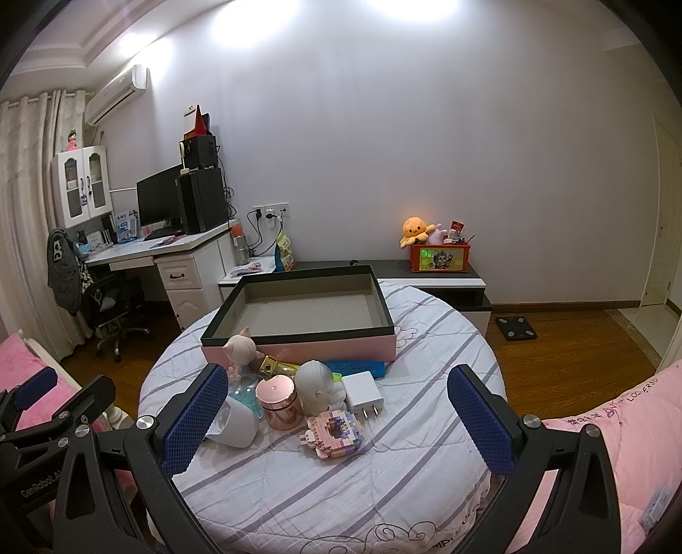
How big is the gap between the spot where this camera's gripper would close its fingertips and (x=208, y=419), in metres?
0.068

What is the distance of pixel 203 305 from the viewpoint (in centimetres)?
131.2

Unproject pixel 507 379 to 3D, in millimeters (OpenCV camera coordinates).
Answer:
(873, 444, 1077)

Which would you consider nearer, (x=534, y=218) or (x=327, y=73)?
(x=327, y=73)

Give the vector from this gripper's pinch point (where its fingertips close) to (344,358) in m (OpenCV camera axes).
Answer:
(0.010, 0.054, 0.224)

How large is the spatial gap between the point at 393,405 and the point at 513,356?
1339mm

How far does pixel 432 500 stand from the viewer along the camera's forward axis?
0.168 m

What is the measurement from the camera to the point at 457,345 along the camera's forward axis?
36.4 cm

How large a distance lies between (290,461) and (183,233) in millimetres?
1572

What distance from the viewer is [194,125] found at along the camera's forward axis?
1.120 metres

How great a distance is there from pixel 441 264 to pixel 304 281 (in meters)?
1.019

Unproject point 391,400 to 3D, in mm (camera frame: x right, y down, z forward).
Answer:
(67, 129, 292)

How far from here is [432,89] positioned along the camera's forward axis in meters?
1.095

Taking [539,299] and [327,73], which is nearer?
[327,73]

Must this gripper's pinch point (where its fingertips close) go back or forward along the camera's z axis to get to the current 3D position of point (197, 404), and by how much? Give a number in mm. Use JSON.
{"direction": "back", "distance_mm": 50}

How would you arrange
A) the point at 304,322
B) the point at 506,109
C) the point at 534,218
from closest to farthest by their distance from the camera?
the point at 304,322 → the point at 506,109 → the point at 534,218

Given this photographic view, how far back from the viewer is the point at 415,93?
1.124 meters

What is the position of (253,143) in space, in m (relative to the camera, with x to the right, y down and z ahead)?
(-0.504, -0.916, 1.378)

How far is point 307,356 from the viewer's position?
0.350 m

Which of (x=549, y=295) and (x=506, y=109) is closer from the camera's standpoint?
(x=506, y=109)

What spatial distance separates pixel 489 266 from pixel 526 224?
0.392 m

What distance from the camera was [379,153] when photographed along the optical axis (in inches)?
52.04

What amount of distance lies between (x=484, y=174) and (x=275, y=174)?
4.133 feet

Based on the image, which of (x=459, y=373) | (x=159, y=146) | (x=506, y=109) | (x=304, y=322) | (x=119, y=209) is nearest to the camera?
(x=459, y=373)

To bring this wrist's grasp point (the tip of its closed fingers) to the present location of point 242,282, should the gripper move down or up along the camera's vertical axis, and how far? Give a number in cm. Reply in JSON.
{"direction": "up", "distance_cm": 5.8}

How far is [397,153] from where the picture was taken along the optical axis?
4.289 feet

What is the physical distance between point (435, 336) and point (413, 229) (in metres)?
1.049
